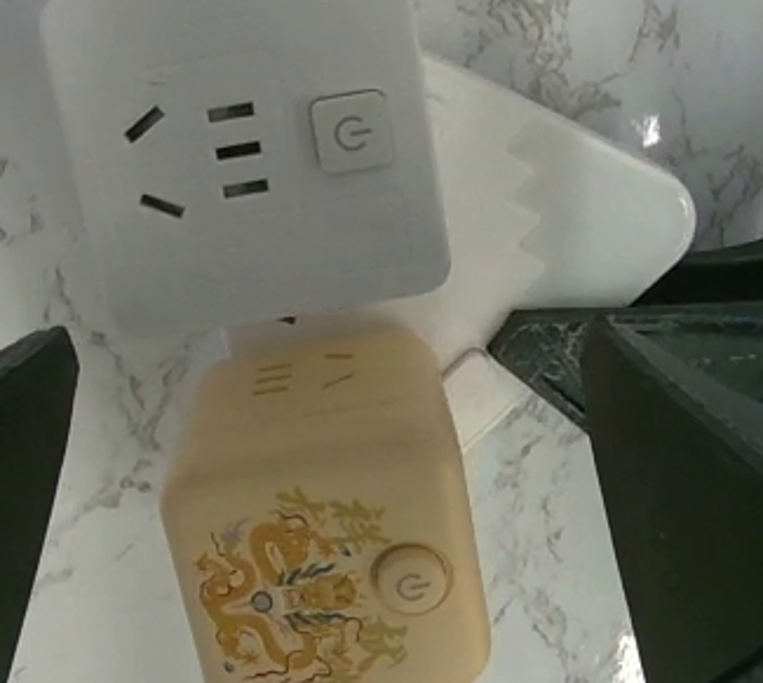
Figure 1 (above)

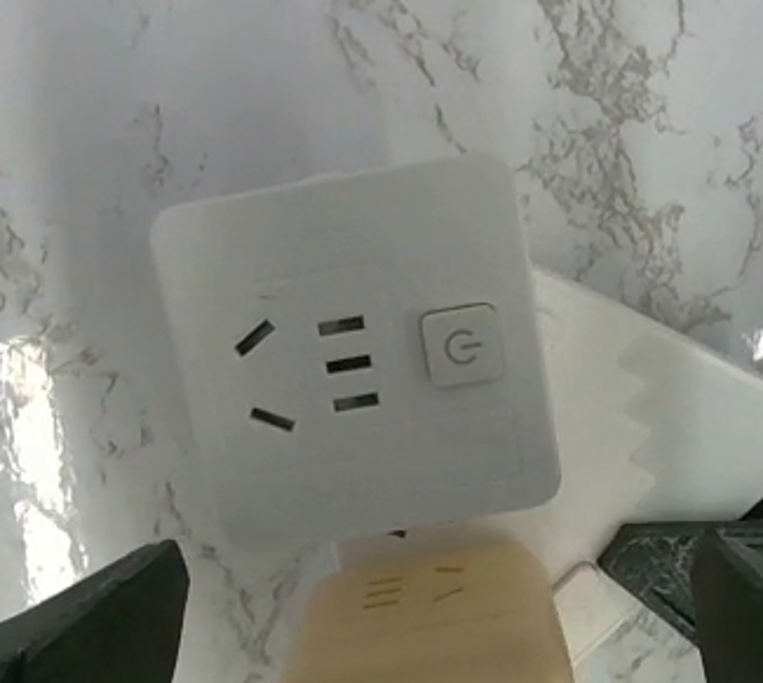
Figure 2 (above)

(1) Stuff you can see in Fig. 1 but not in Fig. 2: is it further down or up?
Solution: down
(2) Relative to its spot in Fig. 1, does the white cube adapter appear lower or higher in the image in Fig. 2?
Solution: lower
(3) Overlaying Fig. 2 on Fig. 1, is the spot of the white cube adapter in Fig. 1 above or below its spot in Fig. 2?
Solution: above
